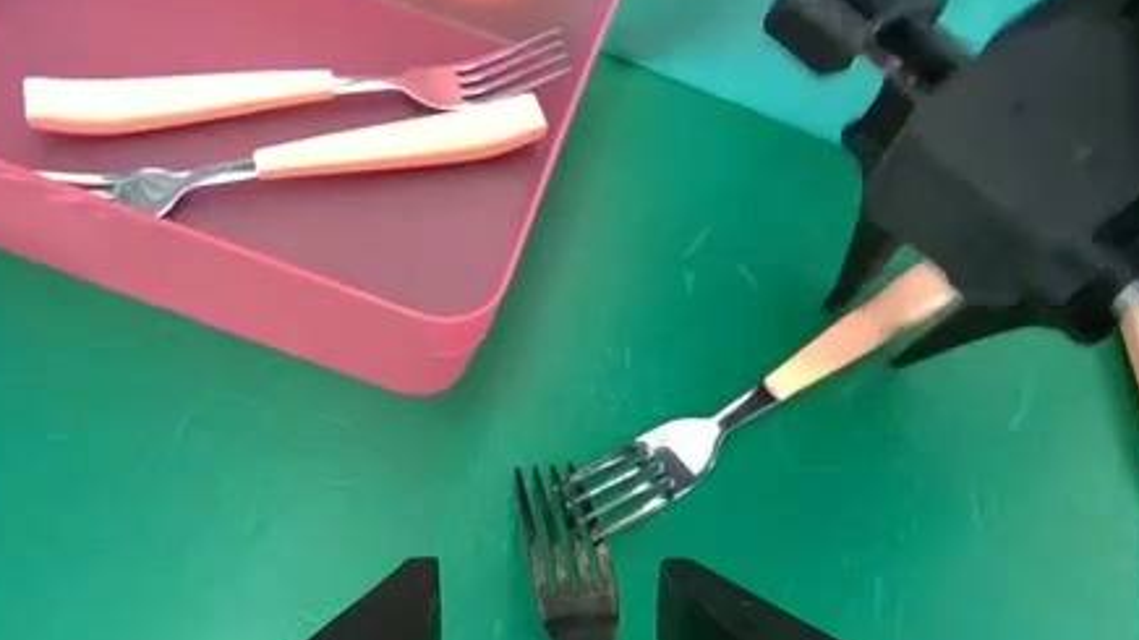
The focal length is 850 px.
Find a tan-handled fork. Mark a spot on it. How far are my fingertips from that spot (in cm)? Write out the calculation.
Where the fingertips would meet: at (552, 597), depth ≈ 11.0 cm
Tan-handled fork: at (74, 105), depth ≈ 29.9 cm
Ahead = object depth − fingertip depth = 29.9 − 11.0 = 18.9 cm
Right of the fingertips ≈ -15.2 cm
Down from the fingertips ≈ -14.1 cm
Total distance = √(ahead² + right² + down²) = √(18.9² + (-15.2)² + (-14.1)²) = 28.1 cm
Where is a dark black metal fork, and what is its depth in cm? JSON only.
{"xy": [573, 568], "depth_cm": 26.9}
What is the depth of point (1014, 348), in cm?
32.8
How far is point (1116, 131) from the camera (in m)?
0.198
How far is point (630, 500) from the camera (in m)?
0.284
